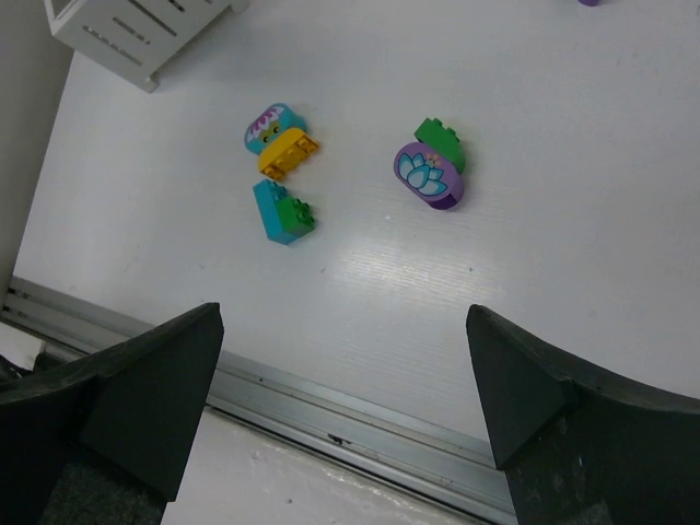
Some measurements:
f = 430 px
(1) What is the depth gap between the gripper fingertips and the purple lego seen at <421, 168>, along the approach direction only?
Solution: The purple lego seen at <421, 168>: 8.6 inches.
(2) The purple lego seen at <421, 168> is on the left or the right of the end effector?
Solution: Right, as far as I can tell.
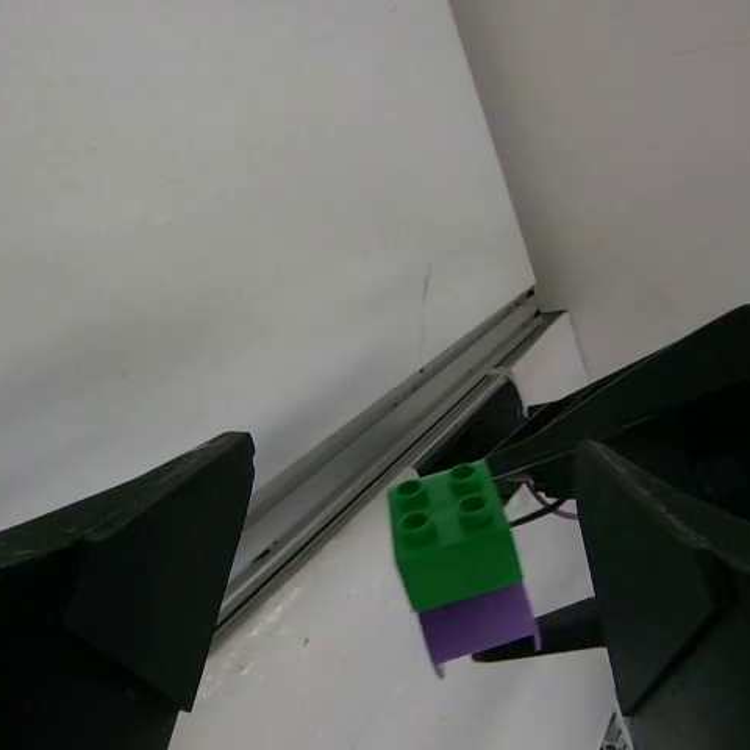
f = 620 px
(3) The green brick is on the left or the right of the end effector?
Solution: Right, as far as I can tell.
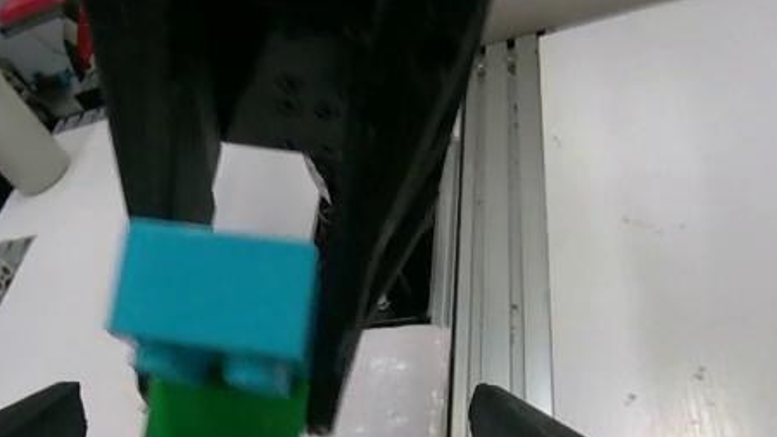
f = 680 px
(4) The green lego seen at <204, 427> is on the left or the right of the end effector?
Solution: Left, as far as I can tell.
